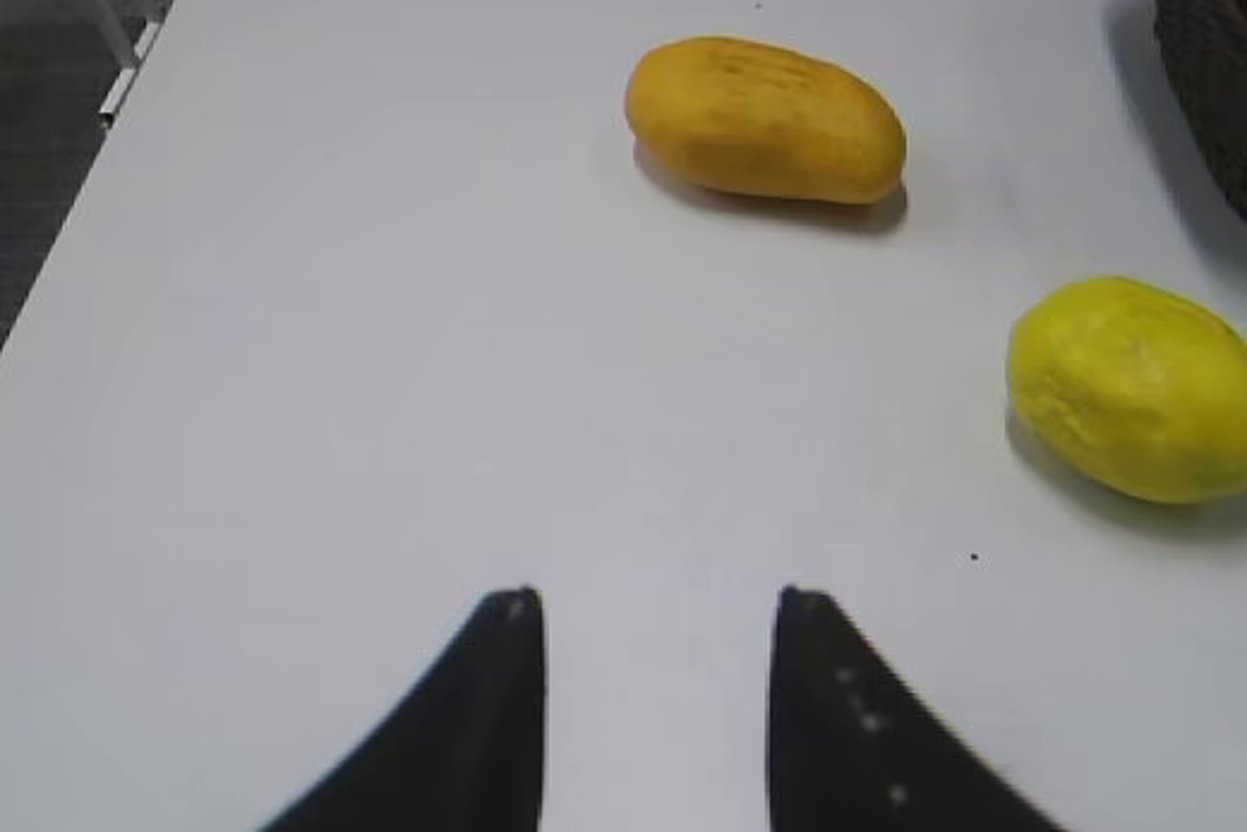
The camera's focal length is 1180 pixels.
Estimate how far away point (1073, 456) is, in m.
0.351
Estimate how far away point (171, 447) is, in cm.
40.5
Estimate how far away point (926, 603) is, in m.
0.349
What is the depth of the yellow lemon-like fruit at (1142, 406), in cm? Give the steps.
True size ≈ 5.9 cm
Opposite edges: (1102, 486), (1194, 303)
Apparent size = sqrt((1194 - 1102)^2 + (486 - 303)^2) = 205 px
Depth = focal length * true size / apparent size = 1180 * 5.9 / 205 = 34.0 cm
